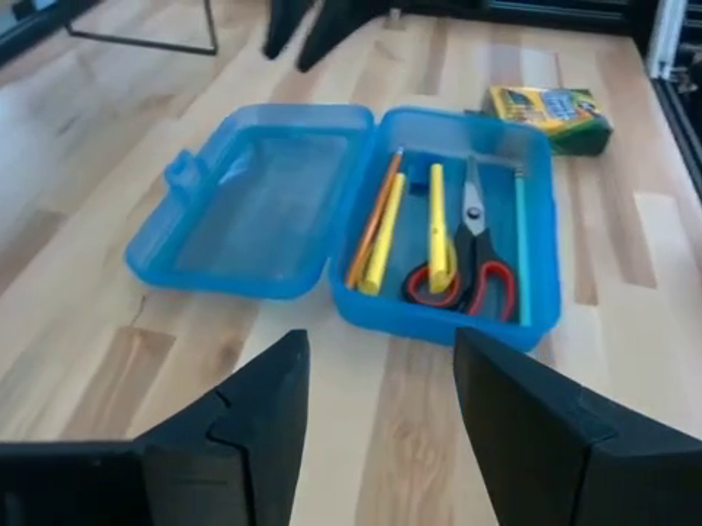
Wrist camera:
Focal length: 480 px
the red-handled scissors @ <464, 271> camera distance - 337 millimeters
d(the red-handled scissors @ <464, 271>, point <429, 428>) - 115 millimeters
point <614, 311> camera range - 339 millimeters
foreground pick, point <581, 392> vs point <378, 479> - point <581, 392>
true distance point <212, 240> to point <386, 127> - 179 millimeters
point <386, 127> rearward offset from point <429, 428> - 141 millimeters
